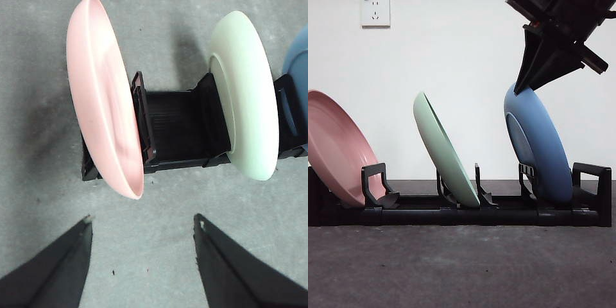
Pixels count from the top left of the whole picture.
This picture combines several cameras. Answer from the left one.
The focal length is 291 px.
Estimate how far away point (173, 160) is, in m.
0.395
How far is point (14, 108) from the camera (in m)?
0.363
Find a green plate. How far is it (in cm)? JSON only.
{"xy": [245, 96], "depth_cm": 28.1}
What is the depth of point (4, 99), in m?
0.363
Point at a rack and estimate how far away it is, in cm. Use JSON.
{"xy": [175, 128], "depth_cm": 42.3}
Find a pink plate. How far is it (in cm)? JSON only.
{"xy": [104, 110], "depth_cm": 20.8}
